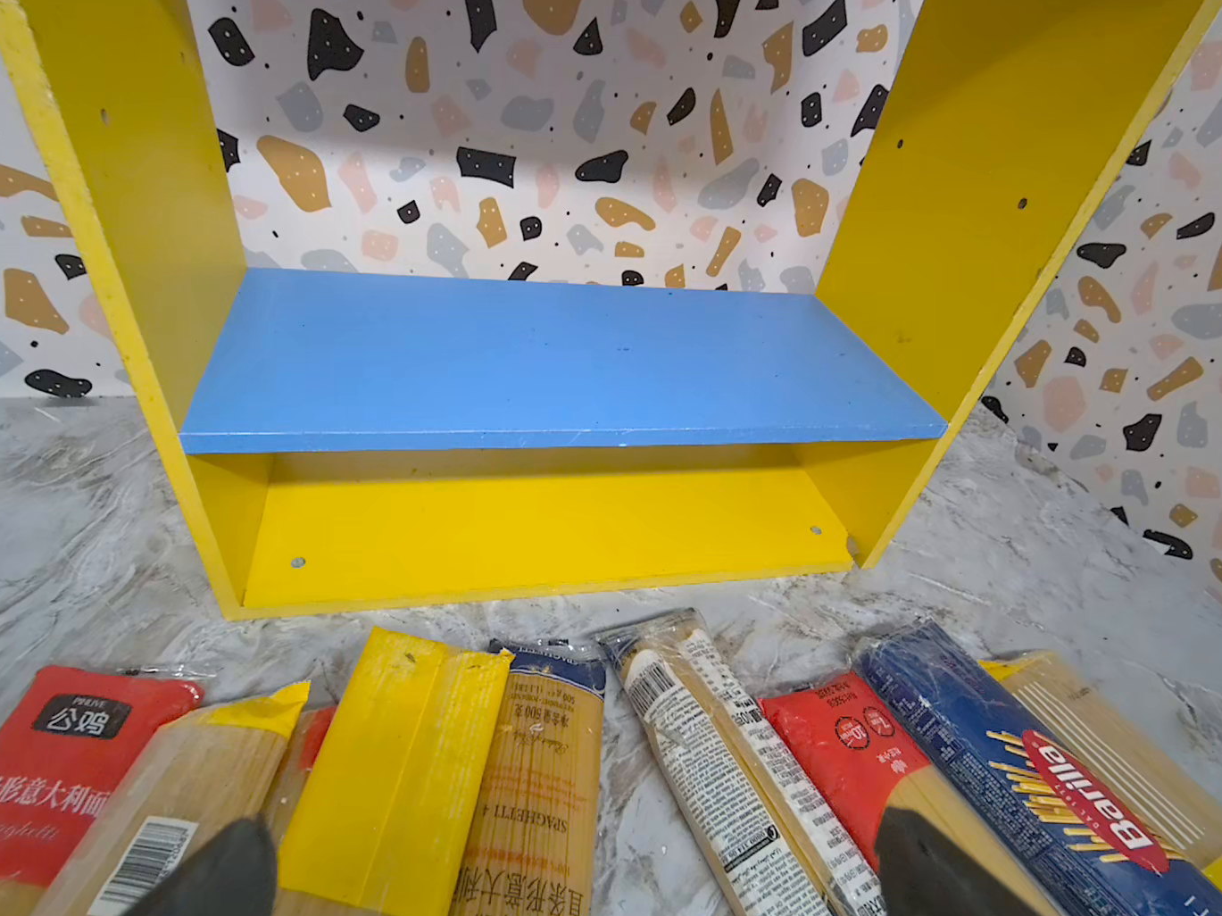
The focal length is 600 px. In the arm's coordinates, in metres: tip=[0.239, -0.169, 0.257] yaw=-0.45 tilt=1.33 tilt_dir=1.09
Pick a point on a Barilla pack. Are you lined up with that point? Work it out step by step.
Barilla pack: pixel (1069, 803)
Spot straight below the gripper: below the picture
Error right in the picture ~ 0.320 m
Error up in the picture ~ 0.119 m
Picture right, in the arm's axes = (cos(yaw), sin(yaw)) = (cos(-0.45), sin(-0.45)) = (0.900, -0.435)
Picture up, in the arm's axes = (-sin(yaw), cos(yaw)) = (0.435, 0.900)
Move = error right * picture right + error up * picture up = 0.320 * (0.900, -0.435) + 0.119 * (0.435, 0.900) = (0.340, -0.032) m
Goal = tip + move = (0.239, -0.169) + (0.340, -0.032) = (0.579, -0.201) m
Distance to move = sqrt(0.340**2 + (-0.032)**2) = 0.342 m
Lined up (within 0.02 m)? 0.342 >= 0.02, so no
